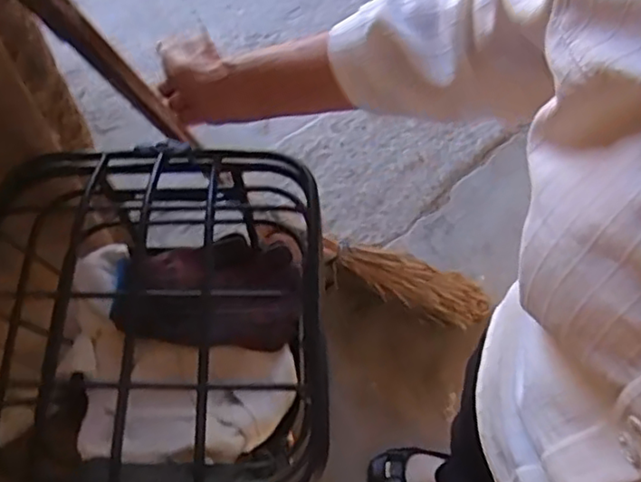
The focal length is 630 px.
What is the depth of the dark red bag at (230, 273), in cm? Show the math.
Edge pixels: (117, 284), (301, 297)
True span ~ 20.1 cm
Span in the image = sqrt((301 - 117)**2 + (297 - 284)**2) = 184 px
Distance from the camera = focal length * true span / span in the image = 630 * 20.1 / 184 = 68.8 cm
